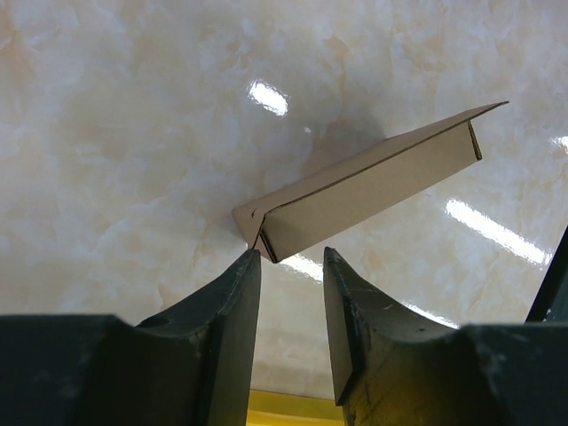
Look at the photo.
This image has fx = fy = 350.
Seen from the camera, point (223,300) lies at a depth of 0.09 m.
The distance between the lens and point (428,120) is 0.28 m.
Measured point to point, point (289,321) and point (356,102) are 0.17 m apart.
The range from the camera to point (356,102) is 0.26 m.
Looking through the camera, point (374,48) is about 0.26 m away.
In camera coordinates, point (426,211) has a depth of 0.28 m.
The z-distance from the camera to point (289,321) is 0.26 m.
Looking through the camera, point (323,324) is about 0.26 m away.
